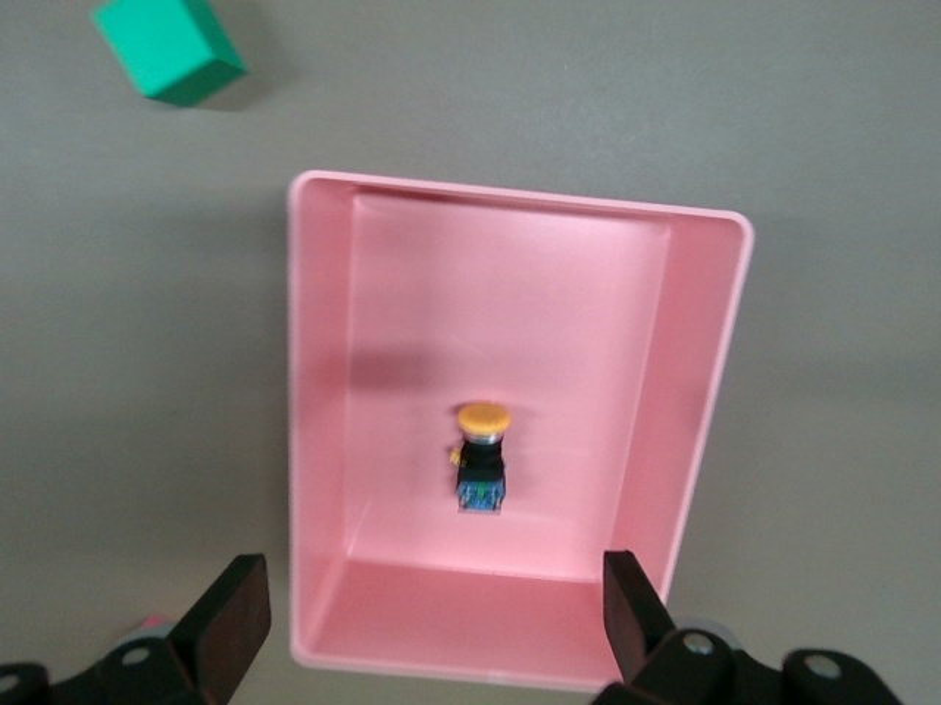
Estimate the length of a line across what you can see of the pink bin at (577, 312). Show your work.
Physical size: about 24.2 cm
Edges: (291, 416), (701, 455)
Apparent size = sqrt((701 - 291)^2 + (455 - 416)^2) = 412 px
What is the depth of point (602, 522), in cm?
46.1
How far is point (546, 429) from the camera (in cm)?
43.8
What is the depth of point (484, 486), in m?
0.42
